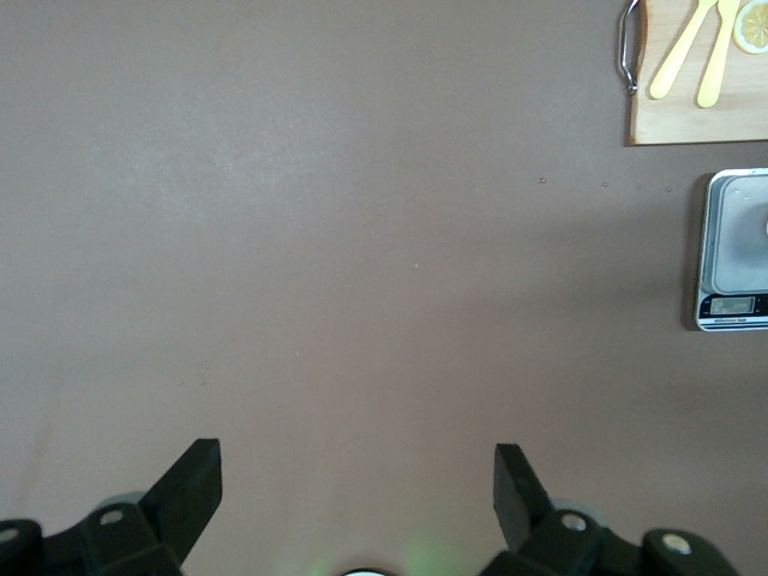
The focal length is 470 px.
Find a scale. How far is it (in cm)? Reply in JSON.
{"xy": [732, 247], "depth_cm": 55.8}
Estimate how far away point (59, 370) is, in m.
0.642
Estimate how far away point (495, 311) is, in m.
0.617
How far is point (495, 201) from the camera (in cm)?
58.6
